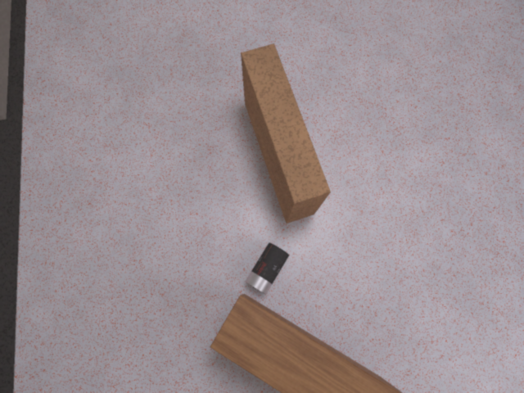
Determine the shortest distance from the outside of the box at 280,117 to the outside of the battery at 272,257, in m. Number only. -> 0.037
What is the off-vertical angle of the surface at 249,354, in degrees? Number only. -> 90
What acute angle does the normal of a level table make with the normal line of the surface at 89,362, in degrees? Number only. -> 0
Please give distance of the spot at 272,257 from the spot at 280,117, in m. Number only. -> 0.181
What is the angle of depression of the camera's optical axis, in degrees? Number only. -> 76
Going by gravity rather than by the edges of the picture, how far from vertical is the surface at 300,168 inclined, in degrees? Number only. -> 90
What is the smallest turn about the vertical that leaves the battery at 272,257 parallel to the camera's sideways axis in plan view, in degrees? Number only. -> 58
